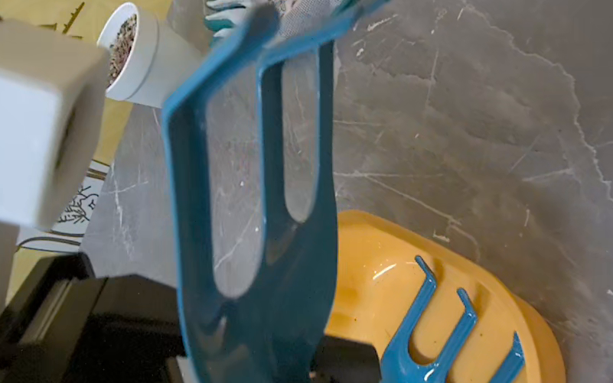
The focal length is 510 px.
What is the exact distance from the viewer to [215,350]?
0.367 ft

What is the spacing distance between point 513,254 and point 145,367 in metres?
0.209

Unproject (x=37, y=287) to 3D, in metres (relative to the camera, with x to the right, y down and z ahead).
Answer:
(-0.077, 0.026, 0.161)

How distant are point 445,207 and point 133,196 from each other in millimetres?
409

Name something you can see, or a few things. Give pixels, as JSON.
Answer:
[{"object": "dark teal rake", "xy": [259, 360]}]

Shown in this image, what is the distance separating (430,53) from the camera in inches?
14.03

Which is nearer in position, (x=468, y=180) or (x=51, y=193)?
(x=51, y=193)

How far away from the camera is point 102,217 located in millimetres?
661

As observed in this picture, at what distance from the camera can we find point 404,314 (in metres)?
0.323

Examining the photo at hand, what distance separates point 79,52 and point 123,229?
1.769 ft

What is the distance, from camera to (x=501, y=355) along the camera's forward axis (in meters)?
0.275

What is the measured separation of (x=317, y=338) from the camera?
5.91 inches

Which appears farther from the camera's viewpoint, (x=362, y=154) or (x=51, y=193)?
(x=362, y=154)

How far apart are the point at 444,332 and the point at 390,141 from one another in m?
0.130

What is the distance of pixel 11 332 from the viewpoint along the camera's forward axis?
0.145 m

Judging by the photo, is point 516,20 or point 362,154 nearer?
point 516,20

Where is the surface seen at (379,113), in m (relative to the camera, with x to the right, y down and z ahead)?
(0.056, -0.055, 0.379)

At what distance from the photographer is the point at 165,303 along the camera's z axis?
0.514ft
